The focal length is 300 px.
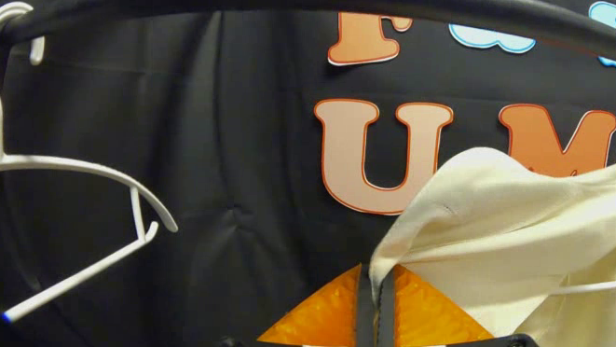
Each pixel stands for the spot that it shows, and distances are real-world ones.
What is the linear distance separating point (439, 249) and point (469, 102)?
0.532 m

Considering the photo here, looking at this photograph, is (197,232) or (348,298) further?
(197,232)

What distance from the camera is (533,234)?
12.6cm

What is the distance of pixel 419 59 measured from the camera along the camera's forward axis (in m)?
0.581

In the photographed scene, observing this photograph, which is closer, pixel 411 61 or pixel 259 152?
pixel 411 61

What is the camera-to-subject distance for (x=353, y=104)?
644mm

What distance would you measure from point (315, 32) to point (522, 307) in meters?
0.734

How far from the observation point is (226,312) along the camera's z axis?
0.722 meters

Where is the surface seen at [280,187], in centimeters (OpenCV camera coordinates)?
(-7.3, 4.2, 79.8)

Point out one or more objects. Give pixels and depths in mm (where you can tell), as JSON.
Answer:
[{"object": "cream garment", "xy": [573, 237], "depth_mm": 116}, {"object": "empty white hanger", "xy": [50, 162]}]

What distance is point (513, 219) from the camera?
13.4 cm

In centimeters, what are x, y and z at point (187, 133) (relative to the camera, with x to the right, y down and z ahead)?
(-30.0, -9.7, 68.8)

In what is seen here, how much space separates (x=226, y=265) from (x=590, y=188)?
0.792m

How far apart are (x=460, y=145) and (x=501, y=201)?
0.488 metres

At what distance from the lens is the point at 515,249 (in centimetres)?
13.0

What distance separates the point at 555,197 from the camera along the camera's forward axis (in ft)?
0.403

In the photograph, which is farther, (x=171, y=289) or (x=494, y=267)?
(x=171, y=289)

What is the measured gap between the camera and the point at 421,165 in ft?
1.943
